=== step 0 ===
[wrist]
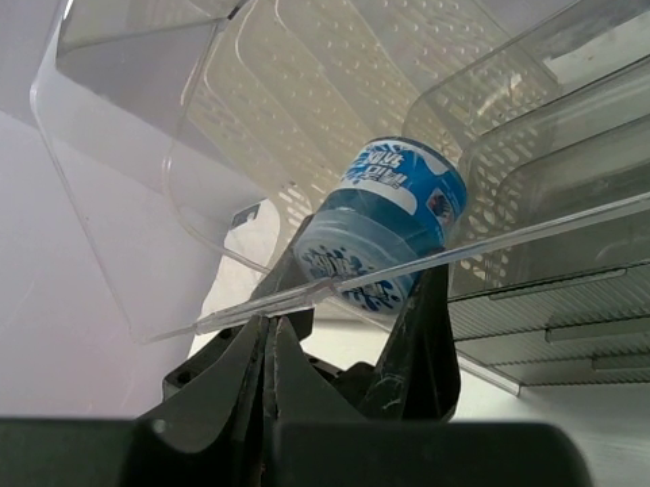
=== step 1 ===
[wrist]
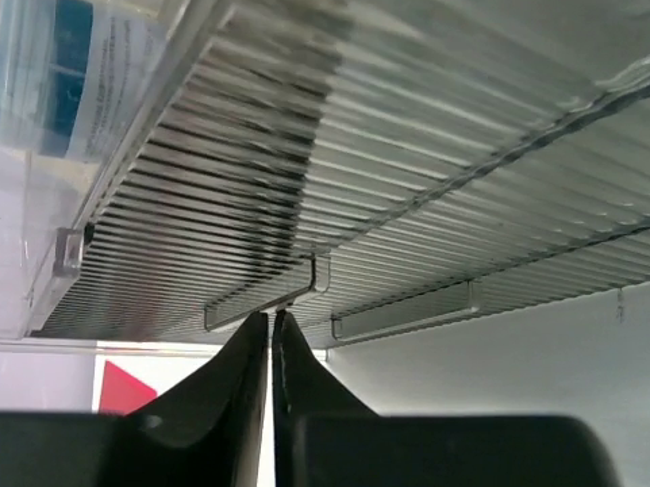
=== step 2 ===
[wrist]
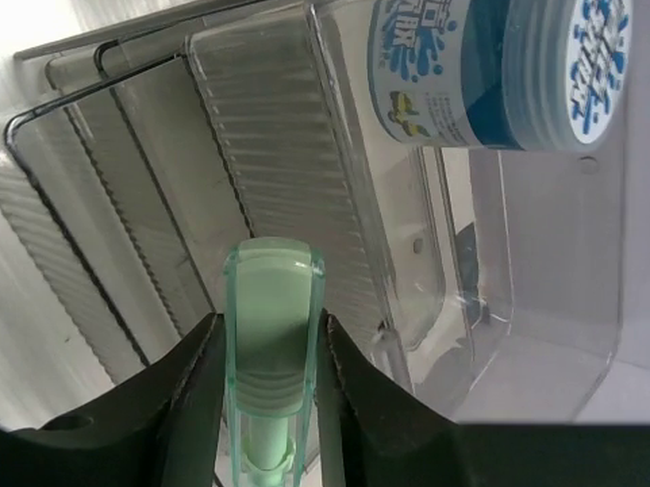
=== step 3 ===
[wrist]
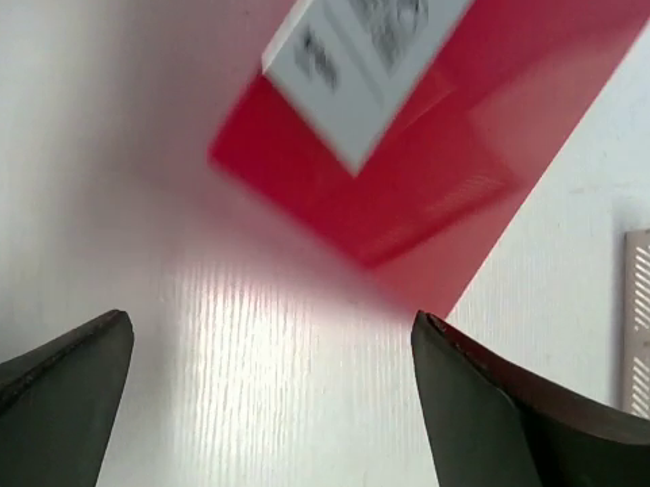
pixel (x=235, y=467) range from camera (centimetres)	26.9
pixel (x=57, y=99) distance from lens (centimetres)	25.1
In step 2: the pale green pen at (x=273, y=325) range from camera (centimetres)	13.5
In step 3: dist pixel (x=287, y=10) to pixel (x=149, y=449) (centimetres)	25.1
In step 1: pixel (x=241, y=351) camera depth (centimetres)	11.1
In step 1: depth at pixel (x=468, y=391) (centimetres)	21.4
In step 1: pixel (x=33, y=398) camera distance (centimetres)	88.7
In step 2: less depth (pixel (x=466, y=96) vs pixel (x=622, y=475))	pixel (x=622, y=475)
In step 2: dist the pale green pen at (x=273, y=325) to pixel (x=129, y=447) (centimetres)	7.7
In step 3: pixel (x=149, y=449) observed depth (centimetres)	25.2
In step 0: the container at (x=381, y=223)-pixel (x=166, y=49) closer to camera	container at (x=381, y=223)
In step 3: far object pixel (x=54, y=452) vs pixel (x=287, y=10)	pixel (x=287, y=10)
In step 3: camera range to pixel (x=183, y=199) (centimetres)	27.2
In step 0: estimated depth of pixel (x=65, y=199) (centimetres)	100.4
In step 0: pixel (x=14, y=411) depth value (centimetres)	87.6
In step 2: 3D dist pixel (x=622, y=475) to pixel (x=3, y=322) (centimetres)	24.3
